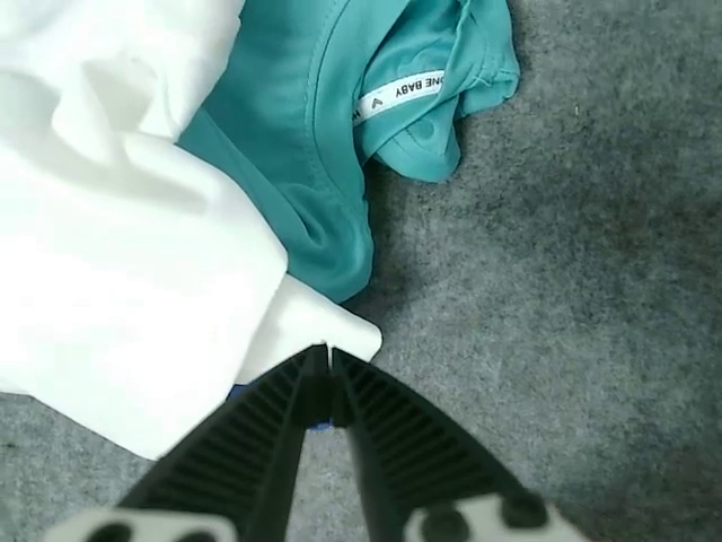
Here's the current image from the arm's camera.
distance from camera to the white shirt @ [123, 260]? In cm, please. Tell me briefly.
In this image, the depth of the white shirt @ [123, 260] is roughly 15.9 centimeters.
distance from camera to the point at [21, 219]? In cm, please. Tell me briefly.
In this image, the depth of the point at [21, 219] is roughly 15.9 centimeters.
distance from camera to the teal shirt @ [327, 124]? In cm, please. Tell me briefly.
In this image, the depth of the teal shirt @ [327, 124] is roughly 21.9 centimeters.
